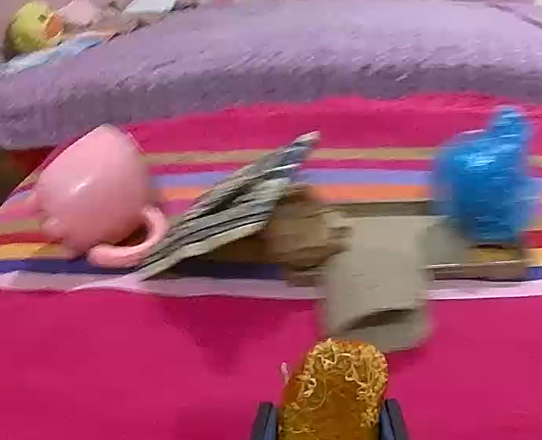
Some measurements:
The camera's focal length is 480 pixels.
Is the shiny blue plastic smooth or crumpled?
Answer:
The shiny blue plastic is crumpled.
Checking: how far is the crumpled blue plastic bag at x=488, y=181 from my camera right now?
Answer:
0.257m.
how far between point x=518, y=275 and point x=152, y=104
Answer:
0.978m.
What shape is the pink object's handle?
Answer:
Curved, like a hook
What is the distance between the camera and the spot at x=233, y=208?
Answer:
0.255m.
From the pink cup at x=96, y=196, how far is the spot at x=233, y=208?
Answer:
0.100m.
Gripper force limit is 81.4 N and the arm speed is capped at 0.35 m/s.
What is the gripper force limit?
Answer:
81.4 N
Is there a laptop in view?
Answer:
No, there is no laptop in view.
